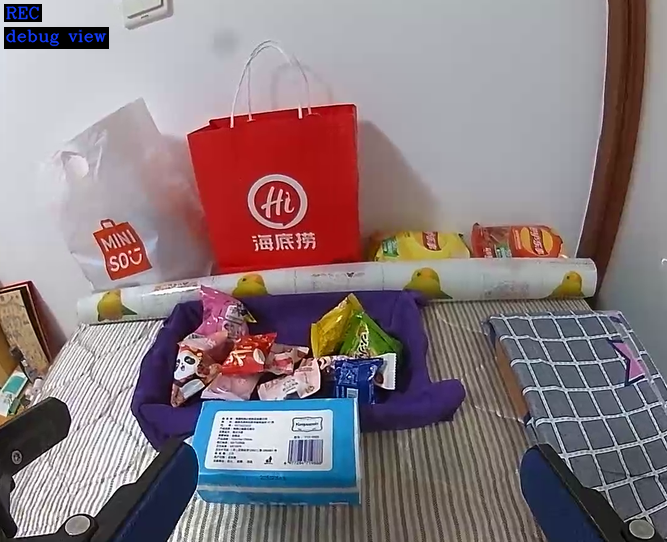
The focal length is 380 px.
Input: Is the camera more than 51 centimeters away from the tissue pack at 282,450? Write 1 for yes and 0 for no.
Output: 0
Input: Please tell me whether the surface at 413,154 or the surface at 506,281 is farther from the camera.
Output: surface at 413,154
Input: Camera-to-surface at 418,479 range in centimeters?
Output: 31.7
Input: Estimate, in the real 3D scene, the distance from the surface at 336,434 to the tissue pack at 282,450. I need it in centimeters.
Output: 5.0
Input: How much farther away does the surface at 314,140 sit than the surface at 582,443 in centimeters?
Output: 18.9
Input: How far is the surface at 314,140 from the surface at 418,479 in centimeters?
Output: 41.8
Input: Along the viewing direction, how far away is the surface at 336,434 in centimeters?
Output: 30.7
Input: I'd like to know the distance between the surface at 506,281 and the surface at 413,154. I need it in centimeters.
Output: 25.8
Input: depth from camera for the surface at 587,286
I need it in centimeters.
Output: 51.5
